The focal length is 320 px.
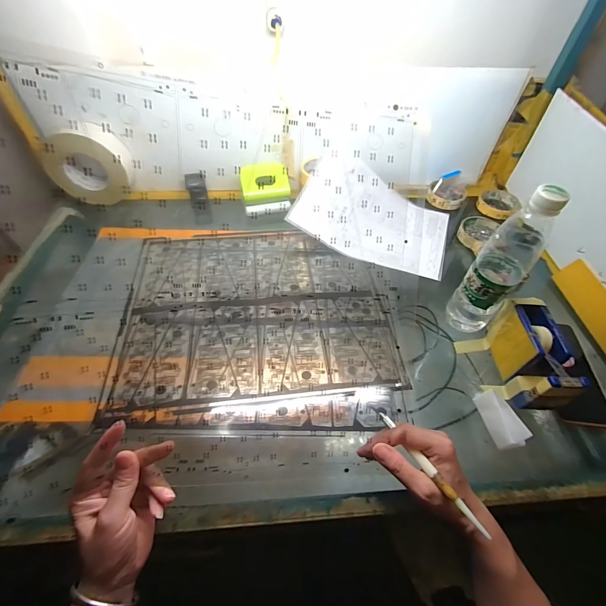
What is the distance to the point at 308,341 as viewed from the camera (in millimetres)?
481

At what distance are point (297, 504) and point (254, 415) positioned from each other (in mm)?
113

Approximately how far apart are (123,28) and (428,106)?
25.12 inches

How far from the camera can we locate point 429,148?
69.7 centimetres

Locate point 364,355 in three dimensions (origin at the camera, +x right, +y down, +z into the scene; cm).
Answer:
(9.1, 7.8, 46.5)

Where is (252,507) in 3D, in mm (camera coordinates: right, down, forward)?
(-56, 224, 341)

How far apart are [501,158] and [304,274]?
1.864ft

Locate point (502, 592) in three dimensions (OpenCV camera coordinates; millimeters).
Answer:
(185, 268, 282)

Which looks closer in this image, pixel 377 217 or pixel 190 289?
pixel 190 289

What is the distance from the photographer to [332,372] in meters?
0.445

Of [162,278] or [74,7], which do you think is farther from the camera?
[74,7]

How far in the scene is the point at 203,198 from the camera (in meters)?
0.718

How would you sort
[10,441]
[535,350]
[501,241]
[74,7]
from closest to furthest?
[535,350] → [501,241] → [10,441] → [74,7]

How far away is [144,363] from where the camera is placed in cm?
45.0

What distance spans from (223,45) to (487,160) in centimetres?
68.9

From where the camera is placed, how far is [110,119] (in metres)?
0.630

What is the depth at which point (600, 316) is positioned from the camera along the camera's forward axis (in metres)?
0.497

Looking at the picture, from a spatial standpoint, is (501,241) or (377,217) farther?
(377,217)

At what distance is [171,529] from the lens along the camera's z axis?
32.8 centimetres

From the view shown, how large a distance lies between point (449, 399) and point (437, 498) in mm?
344

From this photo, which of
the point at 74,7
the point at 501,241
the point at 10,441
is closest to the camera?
the point at 501,241

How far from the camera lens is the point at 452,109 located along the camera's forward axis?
65.2 centimetres

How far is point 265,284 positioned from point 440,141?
489 millimetres
